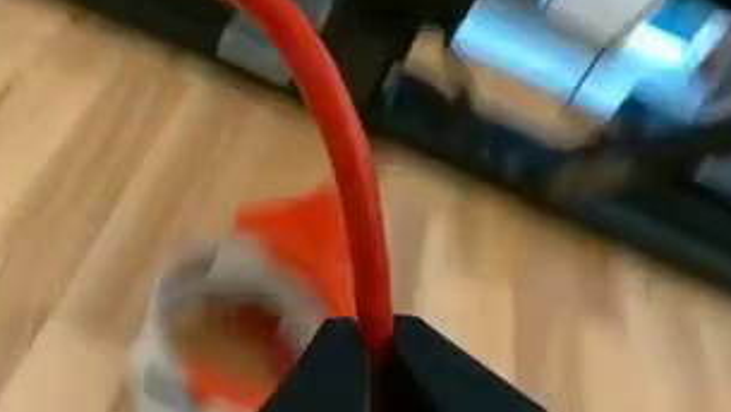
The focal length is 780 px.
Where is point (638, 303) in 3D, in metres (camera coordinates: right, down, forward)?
(0.168, 0.061, 0.501)

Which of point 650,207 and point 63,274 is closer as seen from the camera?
point 63,274

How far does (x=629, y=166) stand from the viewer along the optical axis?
0.493 metres

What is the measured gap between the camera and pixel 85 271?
1.109 ft

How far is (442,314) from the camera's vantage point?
1.370 ft

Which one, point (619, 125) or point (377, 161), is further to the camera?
point (619, 125)

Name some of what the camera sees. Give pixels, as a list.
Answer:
- red strand [365, 298]

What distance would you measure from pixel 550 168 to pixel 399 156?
95 mm

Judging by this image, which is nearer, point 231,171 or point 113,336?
point 113,336

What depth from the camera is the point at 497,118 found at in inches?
21.66

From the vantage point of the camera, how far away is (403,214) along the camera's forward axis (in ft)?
1.530

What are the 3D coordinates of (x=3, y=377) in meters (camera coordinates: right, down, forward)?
(-0.140, 0.066, 0.286)

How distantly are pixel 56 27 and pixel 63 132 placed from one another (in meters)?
0.097

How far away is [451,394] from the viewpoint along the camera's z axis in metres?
0.077

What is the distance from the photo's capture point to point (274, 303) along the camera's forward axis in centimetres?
33.7

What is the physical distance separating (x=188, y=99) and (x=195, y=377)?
0.237m

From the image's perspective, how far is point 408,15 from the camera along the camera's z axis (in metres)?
0.457

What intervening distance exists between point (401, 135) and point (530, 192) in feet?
0.299
